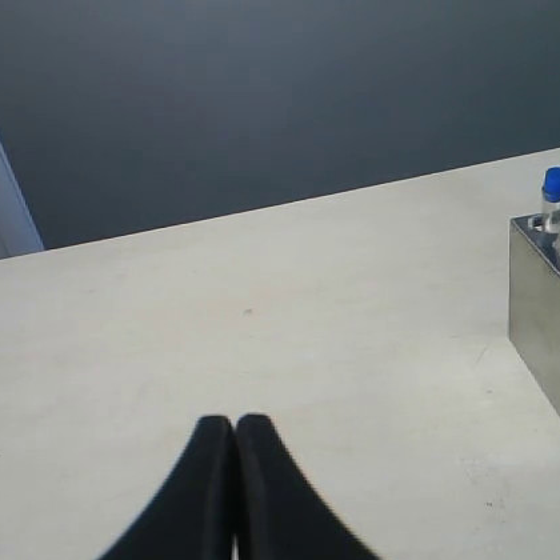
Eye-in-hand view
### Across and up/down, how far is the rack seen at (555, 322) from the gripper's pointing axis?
17.9 cm right / 7.1 cm down

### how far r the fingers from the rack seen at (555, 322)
roughly 30.1 cm

